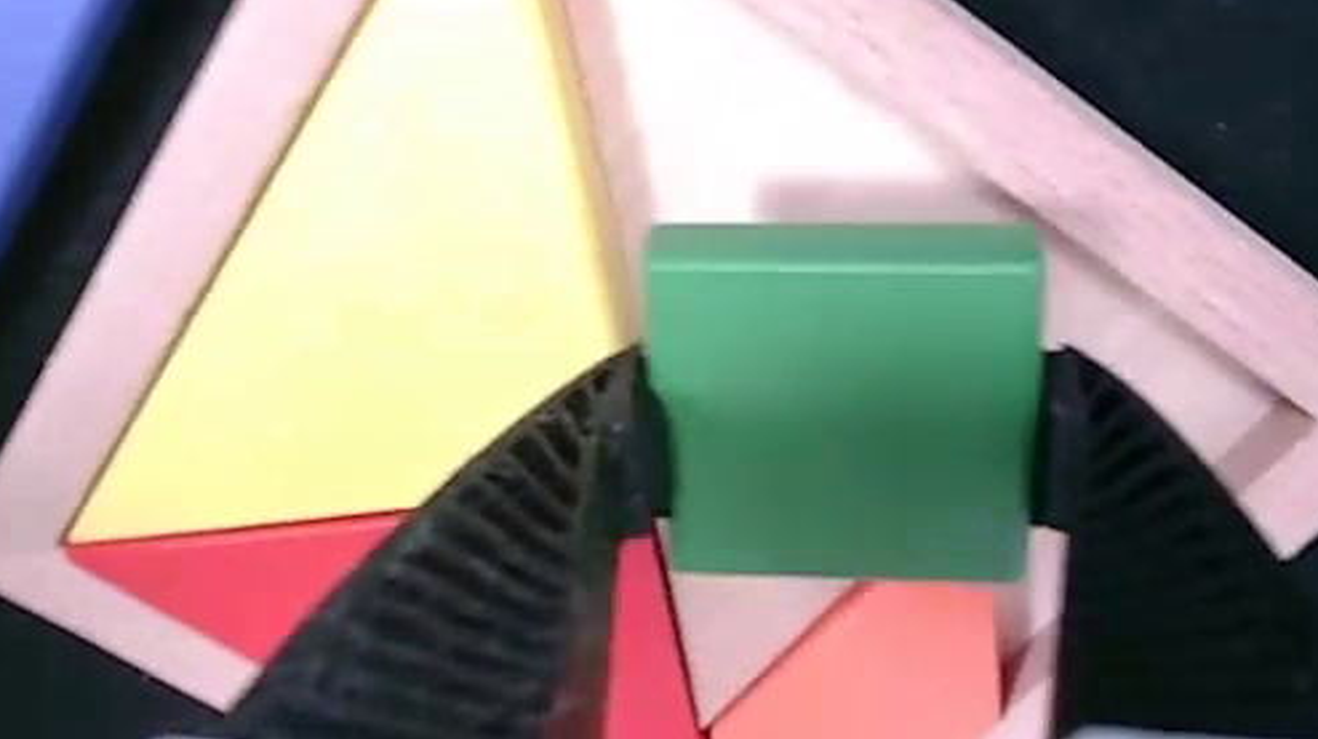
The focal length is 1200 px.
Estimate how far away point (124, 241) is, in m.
0.13
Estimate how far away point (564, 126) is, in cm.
12.3
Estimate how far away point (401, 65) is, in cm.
11.9
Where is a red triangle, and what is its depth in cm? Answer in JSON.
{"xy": [244, 585], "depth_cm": 14.3}
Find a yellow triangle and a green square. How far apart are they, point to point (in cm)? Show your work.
Yellow triangle: at (414, 284), depth ≈ 12.9 cm
Green square: at (841, 369), depth ≈ 11.5 cm
Offset across the image ≈ 4.6 cm
Depth offset = 12.9 - 11.5 = 1.4 cm
Straight-line distance = √(offset across the image² + depth offset²) = √(4.6² + 1.4²) = 4.8 cm
